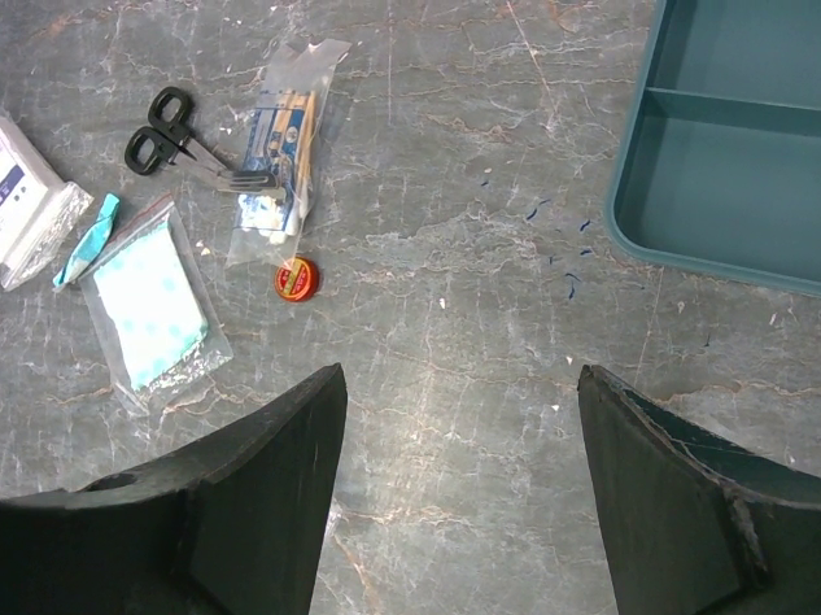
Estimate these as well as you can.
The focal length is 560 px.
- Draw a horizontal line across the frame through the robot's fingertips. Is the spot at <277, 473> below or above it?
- Below.
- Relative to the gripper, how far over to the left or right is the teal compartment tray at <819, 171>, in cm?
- 16.1 cm right.
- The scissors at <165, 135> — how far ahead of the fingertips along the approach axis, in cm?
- 23.6 cm.
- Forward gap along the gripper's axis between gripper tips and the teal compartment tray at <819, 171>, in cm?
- 12.8 cm.
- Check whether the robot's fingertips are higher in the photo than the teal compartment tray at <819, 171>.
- No.
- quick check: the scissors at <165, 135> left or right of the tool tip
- Left.
